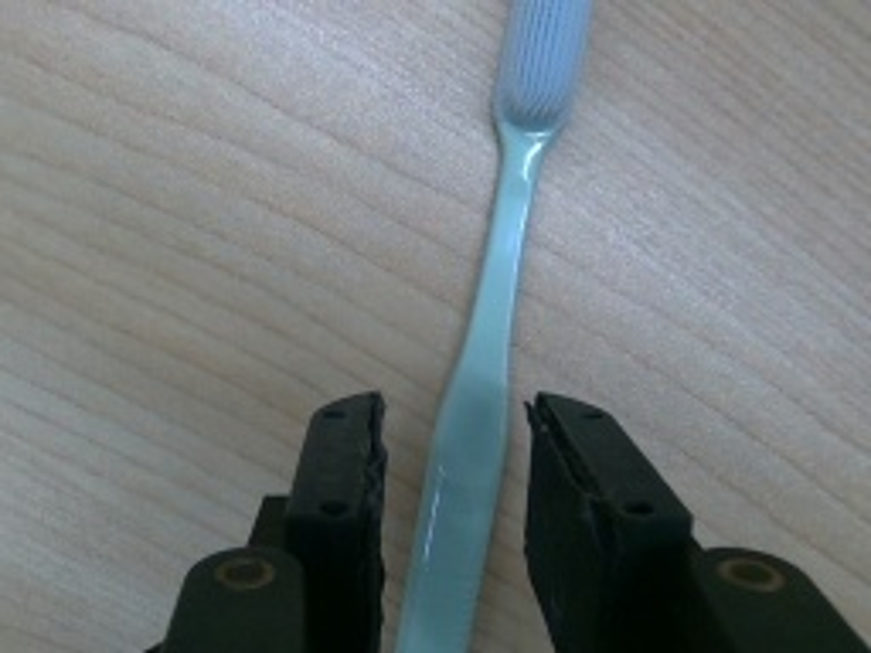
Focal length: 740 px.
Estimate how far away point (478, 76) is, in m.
0.121
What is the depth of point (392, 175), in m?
0.124
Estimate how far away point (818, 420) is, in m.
0.129
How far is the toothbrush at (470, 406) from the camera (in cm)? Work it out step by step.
True span ≈ 1.1 cm
Edges: (444, 401), (507, 413)
Apparent span = sqrt((507 - 444)^2 + (413 - 401)^2) = 64 px
Distance = focal length * true span / apparent span = 740 * 1.1 / 64 = 12.7 cm
